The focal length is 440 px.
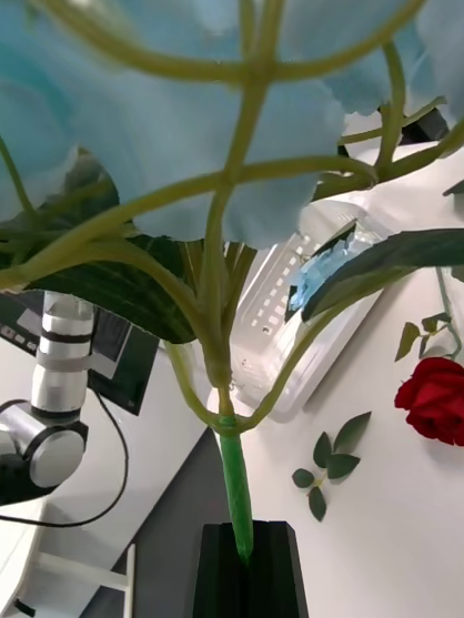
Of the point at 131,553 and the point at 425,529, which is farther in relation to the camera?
the point at 131,553

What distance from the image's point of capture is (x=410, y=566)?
431mm

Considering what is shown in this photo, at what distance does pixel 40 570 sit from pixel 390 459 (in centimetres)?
335.2

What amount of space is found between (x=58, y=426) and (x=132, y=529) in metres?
2.798

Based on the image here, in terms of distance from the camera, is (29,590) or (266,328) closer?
(266,328)

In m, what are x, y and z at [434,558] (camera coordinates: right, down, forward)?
(0.197, 0.244, 0.413)

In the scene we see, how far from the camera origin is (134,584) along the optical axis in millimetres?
2777

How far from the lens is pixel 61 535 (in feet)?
9.582

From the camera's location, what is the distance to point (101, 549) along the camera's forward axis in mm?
3054

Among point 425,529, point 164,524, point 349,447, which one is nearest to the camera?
point 425,529

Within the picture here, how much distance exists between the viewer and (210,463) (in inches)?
105.79

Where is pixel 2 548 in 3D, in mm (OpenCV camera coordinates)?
(-1552, 1626, 2902)

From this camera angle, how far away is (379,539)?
47.8 cm

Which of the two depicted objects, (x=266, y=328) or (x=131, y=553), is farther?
(x=131, y=553)

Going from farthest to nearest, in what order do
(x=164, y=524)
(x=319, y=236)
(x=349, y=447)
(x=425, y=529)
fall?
(x=164, y=524), (x=319, y=236), (x=349, y=447), (x=425, y=529)

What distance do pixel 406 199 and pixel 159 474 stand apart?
2.684m

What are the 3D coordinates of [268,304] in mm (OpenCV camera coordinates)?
(76, -9, 918)

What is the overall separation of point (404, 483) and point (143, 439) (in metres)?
2.555

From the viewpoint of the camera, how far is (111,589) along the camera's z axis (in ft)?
10.013

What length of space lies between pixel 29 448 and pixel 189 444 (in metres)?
2.386

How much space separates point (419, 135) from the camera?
57.15 inches

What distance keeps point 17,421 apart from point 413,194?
2.467 feet

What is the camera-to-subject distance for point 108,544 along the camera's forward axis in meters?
3.053
